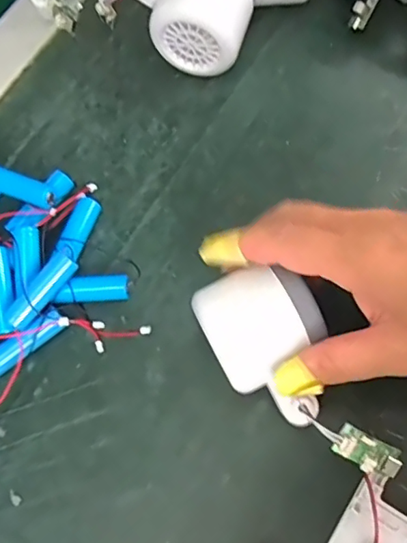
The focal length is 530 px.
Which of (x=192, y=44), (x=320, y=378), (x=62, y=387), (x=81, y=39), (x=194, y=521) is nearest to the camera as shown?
(x=320, y=378)

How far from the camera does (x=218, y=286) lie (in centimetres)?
27.2

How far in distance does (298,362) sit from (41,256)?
168 millimetres

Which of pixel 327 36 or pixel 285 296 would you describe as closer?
pixel 285 296

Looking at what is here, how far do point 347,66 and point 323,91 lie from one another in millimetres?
28

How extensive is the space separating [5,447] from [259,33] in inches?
12.37

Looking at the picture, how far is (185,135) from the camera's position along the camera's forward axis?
0.361m

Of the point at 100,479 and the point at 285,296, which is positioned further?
the point at 100,479

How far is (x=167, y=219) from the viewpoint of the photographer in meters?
0.340

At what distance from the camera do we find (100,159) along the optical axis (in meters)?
0.361

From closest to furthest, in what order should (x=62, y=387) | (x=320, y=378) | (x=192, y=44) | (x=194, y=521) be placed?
1. (x=320, y=378)
2. (x=194, y=521)
3. (x=62, y=387)
4. (x=192, y=44)

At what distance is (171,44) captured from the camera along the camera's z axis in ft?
1.161

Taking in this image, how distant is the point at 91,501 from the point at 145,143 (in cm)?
22.3

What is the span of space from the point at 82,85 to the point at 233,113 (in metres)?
0.108

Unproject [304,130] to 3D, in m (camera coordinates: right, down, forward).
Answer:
(0.067, -0.093, 0.353)

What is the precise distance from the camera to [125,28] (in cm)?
39.7

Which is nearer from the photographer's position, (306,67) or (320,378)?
(320,378)

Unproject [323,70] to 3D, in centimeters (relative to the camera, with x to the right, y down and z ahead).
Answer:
(8.2, -13.7, 36.7)

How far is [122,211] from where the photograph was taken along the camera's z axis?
346 mm

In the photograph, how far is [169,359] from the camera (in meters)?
0.308

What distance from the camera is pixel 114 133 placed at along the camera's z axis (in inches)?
14.41

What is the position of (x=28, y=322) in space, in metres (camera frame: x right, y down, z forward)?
(-0.098, 0.029, 0.305)

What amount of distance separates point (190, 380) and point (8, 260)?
0.420 feet
